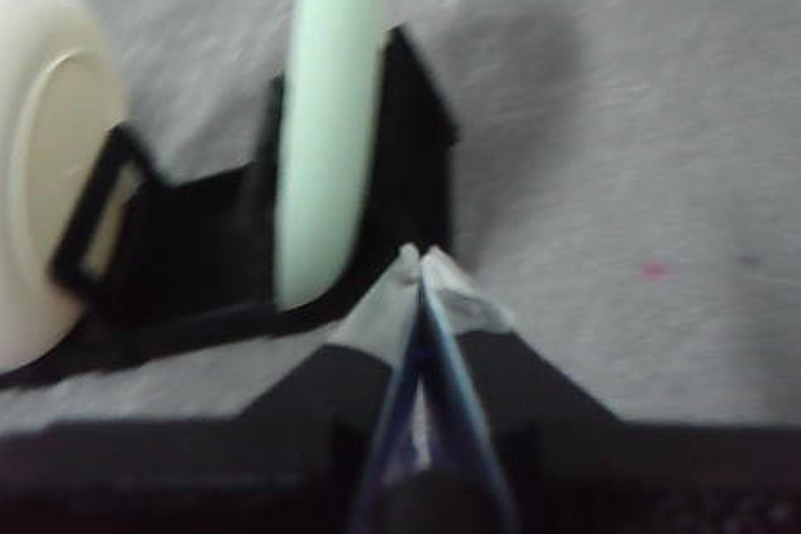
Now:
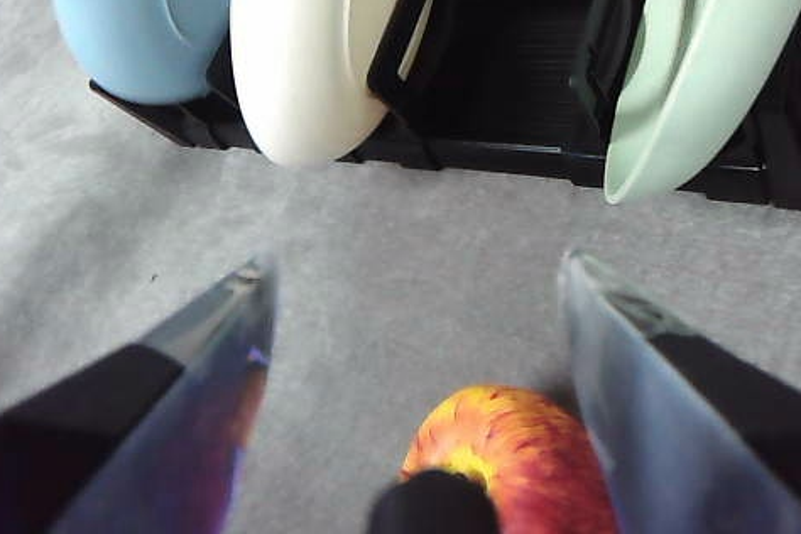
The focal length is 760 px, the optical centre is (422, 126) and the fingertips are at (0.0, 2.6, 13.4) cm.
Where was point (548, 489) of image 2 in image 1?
out of view
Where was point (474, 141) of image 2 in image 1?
[170, 320]
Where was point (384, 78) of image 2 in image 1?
[69, 268]
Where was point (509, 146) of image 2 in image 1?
[205, 315]
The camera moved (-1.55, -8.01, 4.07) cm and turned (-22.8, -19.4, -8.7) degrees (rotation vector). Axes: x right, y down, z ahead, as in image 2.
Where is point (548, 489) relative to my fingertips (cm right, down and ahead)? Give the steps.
Same point in image 1: out of view, so can't triangulate
Depth ≈ 23.4 cm
Right of the camera = (x - centre x) * depth / focal length = (548 - 422) * 23.4 / 760 = 3.9 cm
Down from the camera = (y - centre y) * depth / focal length = (489 - 126) * 23.4 / 760 = 11.2 cm
From the fingertips = (right, down, depth) - fingertips = (3.9, 11.2, 23.4) - (0.0, 2.6, 13.4) = (3.9, 8.6, 10.0) cm
Between the fingers? no
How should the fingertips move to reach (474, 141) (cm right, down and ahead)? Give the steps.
Same point in image 1: (170, 320)
Lens distortion: small
Without the rotation = (170, 320) rotated by (22.8, 19.4, 8.7) degrees = (438, -10)
Parallax in y = -10 - 141 = -151 px
Pixels from centre = -10 - 126 = -136 px
Depth = (focal length * move down - pixels from centre * move ahead) / parallax = (760 * (-8.01) - (-136) * 4.07) / (-151) = (-6087.6 - (-553.52)) / (-151) = -5534.08 / (-151) = 36.6 cm
Right of the camera = (x - centre x) * depth / focal length = (474 - 422) * 36.6 / 760 = 2.5 cm
Down from the camera = (y - centre y) * depth / focal length = (141 - 126) * 36.6 / 760 = 0.7 cm
From the fingertips = (right, down, depth) - fingertips = (2.5, 0.7, 36.6) - (0.0, 2.6, 13.4) = (2.5, -1.9, 23.2) cm
Between the fingers? no
